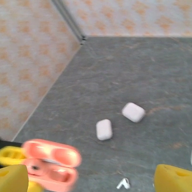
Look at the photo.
tool tip to the case at (53,170)	11.3 centimeters.
gap fingertips the white earbud at (123,183)	36.6 centimeters.
